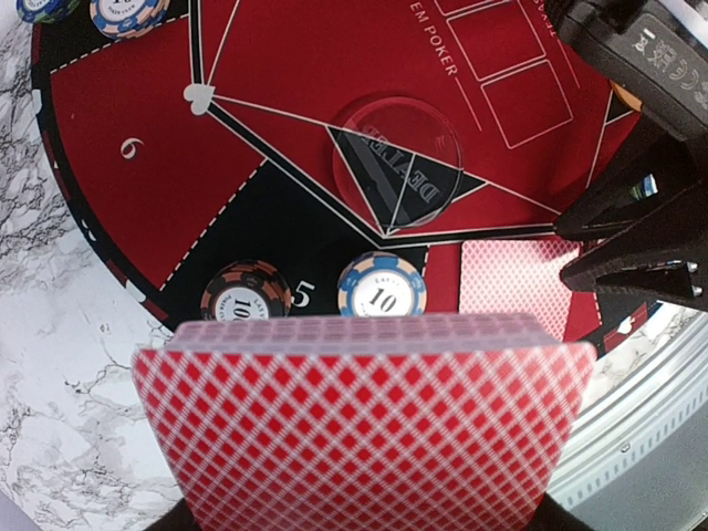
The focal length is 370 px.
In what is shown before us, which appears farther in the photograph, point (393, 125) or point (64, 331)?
point (64, 331)

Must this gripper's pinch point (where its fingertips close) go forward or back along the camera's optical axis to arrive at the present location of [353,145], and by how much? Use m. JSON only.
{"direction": "forward", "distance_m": 0.069}

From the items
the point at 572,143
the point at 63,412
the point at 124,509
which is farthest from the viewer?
the point at 124,509

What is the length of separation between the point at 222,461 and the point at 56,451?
0.980ft

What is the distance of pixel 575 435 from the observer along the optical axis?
239 millimetres

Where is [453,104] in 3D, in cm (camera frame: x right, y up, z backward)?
(4.4, 8.1, -16.3)

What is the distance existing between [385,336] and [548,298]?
18.0 centimetres

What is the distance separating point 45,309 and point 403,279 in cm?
21.7

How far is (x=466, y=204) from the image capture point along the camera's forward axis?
0.177 meters

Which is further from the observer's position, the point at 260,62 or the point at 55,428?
the point at 55,428

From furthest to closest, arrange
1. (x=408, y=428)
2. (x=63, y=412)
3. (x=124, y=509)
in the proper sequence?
1. (x=124, y=509)
2. (x=63, y=412)
3. (x=408, y=428)

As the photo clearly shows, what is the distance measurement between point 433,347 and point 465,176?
14.7cm

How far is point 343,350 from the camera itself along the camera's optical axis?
0.145 ft

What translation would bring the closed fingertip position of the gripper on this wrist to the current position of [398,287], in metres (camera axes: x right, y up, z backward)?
(0.016, 0.047, -0.072)

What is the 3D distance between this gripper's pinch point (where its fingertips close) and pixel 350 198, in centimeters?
11.6

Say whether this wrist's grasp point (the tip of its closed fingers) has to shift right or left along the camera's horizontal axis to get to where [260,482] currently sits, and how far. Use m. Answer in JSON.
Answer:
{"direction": "left", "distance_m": 0.016}

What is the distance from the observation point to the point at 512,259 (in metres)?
0.187

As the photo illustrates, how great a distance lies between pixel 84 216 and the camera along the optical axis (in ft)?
0.531

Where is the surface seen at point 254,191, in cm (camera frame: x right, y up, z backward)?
(-5.0, 3.8, -16.8)

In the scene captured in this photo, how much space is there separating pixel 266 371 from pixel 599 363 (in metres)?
0.253

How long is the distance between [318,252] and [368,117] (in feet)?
0.222

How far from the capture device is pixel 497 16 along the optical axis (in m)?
0.150

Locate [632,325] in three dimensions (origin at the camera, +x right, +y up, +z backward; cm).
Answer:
(18.7, -3.6, -20.9)

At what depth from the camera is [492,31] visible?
0.501ft

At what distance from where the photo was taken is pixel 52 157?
15.0 centimetres

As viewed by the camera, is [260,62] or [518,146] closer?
[260,62]

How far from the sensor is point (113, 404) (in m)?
0.198
